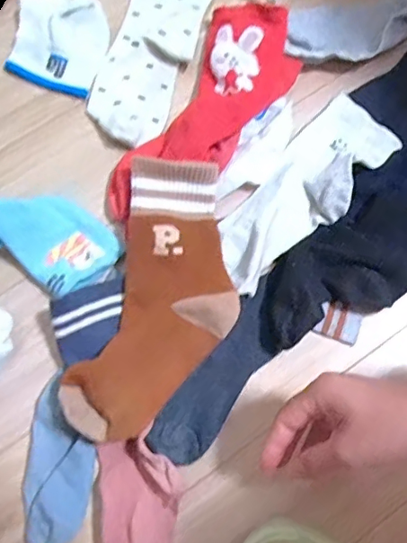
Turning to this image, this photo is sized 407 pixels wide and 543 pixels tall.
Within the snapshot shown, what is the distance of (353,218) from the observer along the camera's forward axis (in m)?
0.493

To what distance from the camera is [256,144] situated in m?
0.511

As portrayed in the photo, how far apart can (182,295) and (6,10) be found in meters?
0.351

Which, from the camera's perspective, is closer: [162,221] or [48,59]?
[162,221]

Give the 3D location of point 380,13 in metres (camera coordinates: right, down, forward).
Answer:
(0.184, -0.267, 0.547)

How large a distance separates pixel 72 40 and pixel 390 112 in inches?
12.97

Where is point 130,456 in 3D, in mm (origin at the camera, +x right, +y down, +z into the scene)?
(-64, 163, 448)

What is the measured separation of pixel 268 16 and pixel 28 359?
398 mm

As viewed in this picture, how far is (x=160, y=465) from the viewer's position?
1.388ft

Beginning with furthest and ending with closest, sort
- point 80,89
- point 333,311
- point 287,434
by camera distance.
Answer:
point 80,89, point 333,311, point 287,434

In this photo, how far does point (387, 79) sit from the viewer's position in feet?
1.725

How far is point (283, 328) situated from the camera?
1.487ft

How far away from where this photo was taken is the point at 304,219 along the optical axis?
50.0cm

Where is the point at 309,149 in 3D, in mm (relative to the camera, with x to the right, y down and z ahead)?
(106, -120, 517)

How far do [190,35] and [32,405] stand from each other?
1.295 ft

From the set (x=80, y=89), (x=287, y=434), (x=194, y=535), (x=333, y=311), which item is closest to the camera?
(x=287, y=434)

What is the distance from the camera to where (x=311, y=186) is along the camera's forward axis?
49.0 cm

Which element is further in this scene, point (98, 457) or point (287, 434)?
point (98, 457)

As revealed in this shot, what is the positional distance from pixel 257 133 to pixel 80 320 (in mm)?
249

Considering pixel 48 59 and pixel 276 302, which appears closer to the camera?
pixel 276 302

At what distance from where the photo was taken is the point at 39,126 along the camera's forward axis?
0.537 metres

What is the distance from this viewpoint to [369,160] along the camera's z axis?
511 millimetres

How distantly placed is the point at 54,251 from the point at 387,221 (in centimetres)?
31.6
